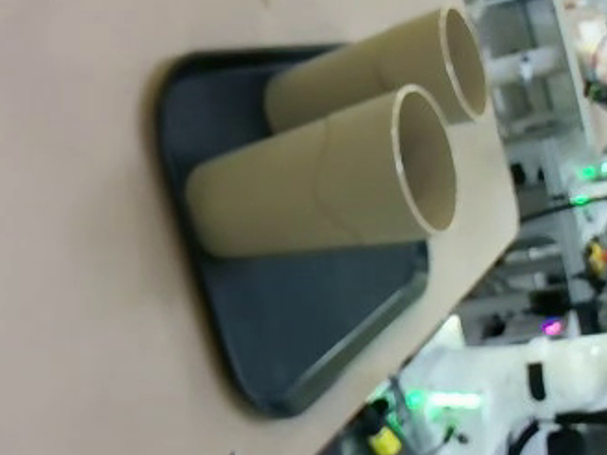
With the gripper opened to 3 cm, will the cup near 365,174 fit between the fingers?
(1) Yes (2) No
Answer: 2
